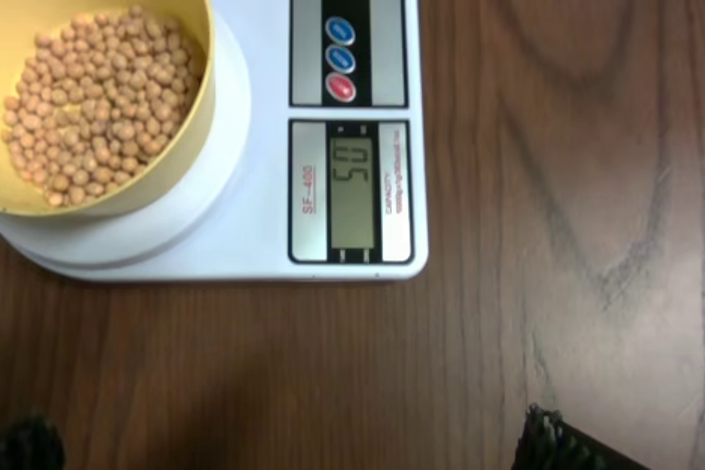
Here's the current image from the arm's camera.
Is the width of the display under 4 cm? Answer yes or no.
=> yes
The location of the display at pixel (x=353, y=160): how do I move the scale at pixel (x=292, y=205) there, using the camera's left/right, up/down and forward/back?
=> right 2.7 cm, up 2.1 cm, forward 0.4 cm
